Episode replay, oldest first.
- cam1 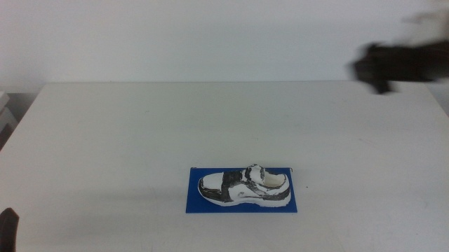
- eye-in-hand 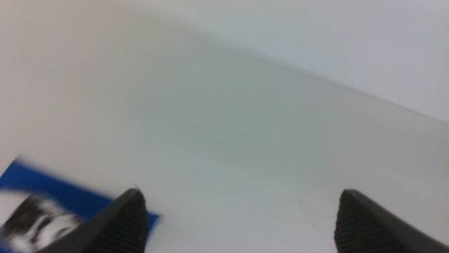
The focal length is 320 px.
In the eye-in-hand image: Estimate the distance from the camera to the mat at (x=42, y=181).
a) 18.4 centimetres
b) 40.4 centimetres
b)
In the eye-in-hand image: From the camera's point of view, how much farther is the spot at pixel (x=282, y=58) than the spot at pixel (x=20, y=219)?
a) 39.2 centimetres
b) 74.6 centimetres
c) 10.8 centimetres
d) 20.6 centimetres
d)
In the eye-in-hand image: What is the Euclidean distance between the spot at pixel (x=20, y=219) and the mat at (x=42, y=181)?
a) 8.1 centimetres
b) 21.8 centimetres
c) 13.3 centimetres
a)
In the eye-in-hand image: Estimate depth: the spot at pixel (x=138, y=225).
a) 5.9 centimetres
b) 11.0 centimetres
b)
